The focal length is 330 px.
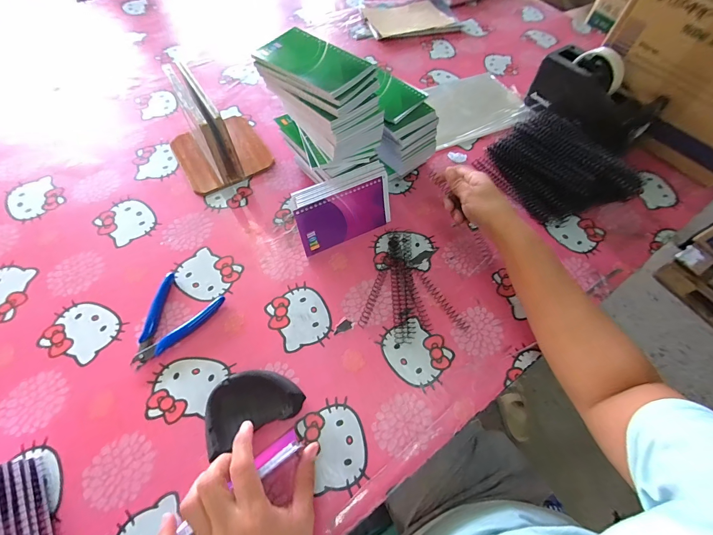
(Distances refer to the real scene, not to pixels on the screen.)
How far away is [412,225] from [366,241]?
0.08 meters

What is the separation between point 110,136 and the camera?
576mm

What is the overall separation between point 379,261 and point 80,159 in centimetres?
51.7

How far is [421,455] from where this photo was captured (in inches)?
14.03

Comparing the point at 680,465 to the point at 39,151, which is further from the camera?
the point at 39,151

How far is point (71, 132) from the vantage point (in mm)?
577

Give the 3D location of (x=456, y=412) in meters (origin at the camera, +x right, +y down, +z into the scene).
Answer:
(0.113, 0.165, 0.378)

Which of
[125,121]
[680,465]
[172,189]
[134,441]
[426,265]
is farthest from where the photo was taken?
[125,121]

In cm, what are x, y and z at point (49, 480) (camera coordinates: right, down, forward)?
(-30.6, 21.2, 33.2)

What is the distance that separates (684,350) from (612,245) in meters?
1.25

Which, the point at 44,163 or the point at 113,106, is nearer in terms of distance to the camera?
the point at 44,163

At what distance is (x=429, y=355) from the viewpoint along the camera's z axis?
410 millimetres

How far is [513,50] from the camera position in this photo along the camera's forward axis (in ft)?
2.47

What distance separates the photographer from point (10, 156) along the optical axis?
54.6 centimetres

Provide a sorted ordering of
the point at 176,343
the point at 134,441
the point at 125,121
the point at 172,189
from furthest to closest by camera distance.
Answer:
1. the point at 125,121
2. the point at 172,189
3. the point at 176,343
4. the point at 134,441

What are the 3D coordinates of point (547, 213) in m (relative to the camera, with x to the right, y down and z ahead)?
(0.291, -0.082, 0.505)

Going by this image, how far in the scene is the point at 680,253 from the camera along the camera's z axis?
1.41 meters

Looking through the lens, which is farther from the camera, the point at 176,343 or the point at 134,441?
the point at 176,343

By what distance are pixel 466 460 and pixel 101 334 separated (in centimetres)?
49.1

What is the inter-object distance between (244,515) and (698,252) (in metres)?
1.87

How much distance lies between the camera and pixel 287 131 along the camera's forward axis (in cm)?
49.3

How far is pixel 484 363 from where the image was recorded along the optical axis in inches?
16.11

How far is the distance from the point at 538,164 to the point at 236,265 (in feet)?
1.57
